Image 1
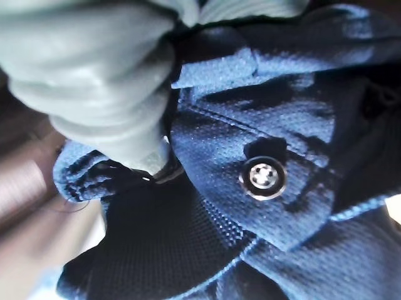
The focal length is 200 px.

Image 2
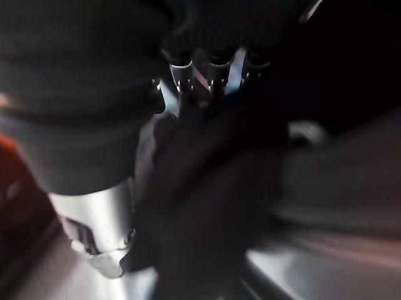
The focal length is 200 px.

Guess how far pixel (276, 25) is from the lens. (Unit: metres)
~0.068 metres
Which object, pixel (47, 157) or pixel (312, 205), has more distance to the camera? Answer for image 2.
pixel (312, 205)
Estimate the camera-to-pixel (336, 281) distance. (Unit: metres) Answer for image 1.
~0.064 metres
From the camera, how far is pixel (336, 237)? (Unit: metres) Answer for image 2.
~0.091 metres
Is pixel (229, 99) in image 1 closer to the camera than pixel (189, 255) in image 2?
yes
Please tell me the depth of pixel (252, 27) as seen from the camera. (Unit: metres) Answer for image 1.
~0.071 metres
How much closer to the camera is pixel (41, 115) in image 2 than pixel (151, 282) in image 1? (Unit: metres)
0.021 metres
